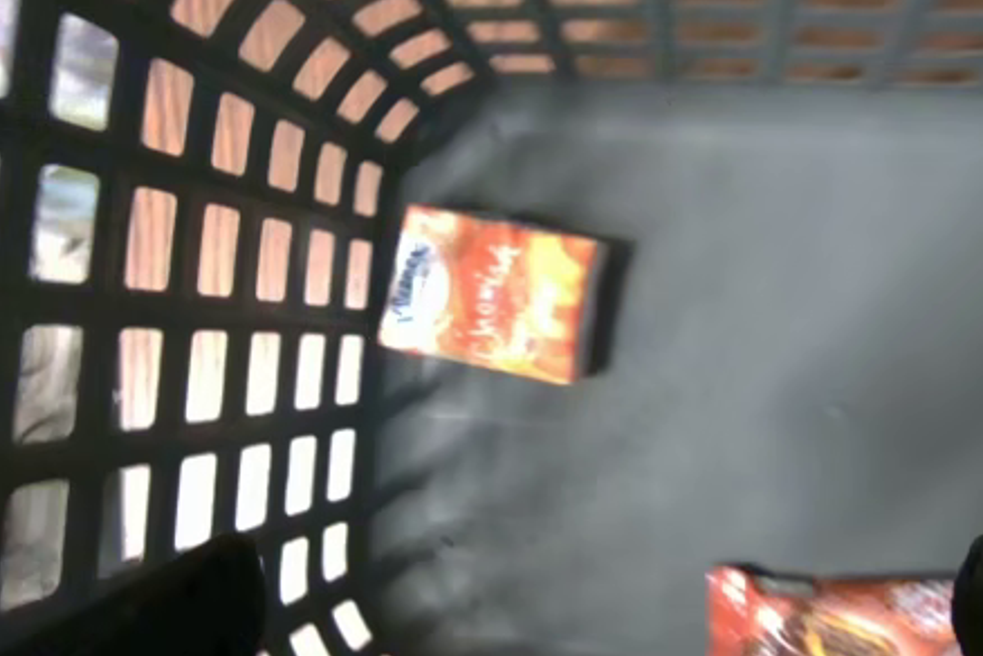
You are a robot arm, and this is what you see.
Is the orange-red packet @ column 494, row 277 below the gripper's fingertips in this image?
No.
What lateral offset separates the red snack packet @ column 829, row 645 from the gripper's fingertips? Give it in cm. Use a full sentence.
The left/right displacement of the red snack packet @ column 829, row 645 relative to the tool tip is 7.9 cm right.
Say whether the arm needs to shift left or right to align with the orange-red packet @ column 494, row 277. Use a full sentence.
In this image, the orange-red packet @ column 494, row 277 sits on the gripper's left.
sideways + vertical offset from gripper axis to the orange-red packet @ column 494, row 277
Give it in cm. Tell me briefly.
The gripper should go 3.7 cm left and 2.8 cm down.
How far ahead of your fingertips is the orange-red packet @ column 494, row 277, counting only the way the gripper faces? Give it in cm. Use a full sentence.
Measured along the approach axis, the fingertips are short of the orange-red packet @ column 494, row 277 by 16.7 cm.
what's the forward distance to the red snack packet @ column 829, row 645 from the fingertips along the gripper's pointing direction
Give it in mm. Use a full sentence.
Along the gripper's pointing direction, the red snack packet @ column 829, row 645 lies ahead of the fingertips by 104 mm.
